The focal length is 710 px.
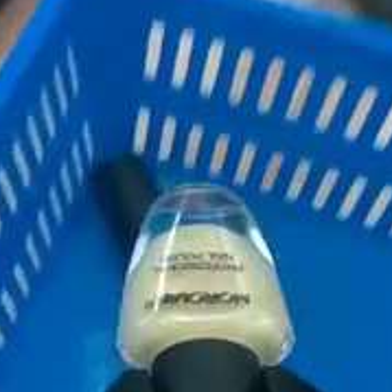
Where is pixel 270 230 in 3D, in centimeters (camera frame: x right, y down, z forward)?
(1.9, 1.0, 18.9)

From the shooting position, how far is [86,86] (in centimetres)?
16.9

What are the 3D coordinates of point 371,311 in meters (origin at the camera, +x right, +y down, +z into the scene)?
(0.043, 0.029, 0.178)

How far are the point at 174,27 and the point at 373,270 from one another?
0.259 ft

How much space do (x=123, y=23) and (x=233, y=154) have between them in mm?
42

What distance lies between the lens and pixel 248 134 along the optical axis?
17.5 cm

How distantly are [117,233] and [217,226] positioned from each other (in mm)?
64

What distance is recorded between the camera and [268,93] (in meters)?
0.166

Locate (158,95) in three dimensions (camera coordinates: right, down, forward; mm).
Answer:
(-9, -24, 175)

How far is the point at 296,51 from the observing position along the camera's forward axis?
158 mm

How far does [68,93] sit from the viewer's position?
0.161 metres

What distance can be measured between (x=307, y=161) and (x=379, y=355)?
5.0 cm

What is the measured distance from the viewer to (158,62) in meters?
0.169

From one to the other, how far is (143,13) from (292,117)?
41 millimetres

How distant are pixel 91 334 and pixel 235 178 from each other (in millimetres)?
55

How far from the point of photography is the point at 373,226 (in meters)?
0.185

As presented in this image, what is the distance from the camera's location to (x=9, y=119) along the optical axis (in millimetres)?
136

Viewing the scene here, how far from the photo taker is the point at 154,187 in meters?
0.178
